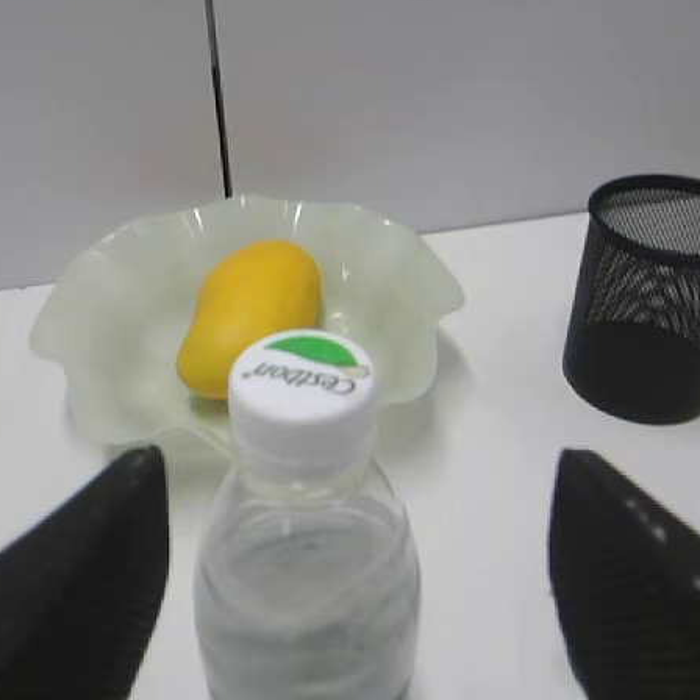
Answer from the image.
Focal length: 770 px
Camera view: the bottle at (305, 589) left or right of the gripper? Left
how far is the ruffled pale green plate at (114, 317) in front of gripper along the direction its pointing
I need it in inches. 11.1 in
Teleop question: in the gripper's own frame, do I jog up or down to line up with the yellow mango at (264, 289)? Down
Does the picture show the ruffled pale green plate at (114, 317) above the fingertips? Yes
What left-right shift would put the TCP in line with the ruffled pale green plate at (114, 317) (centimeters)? Left by 12.5 cm
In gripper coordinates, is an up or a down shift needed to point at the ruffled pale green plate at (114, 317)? Down
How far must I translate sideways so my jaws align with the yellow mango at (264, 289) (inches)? Left by 1.7 in
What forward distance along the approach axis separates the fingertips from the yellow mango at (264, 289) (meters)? 0.269 m
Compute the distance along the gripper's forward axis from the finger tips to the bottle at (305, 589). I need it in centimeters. 3.5 cm
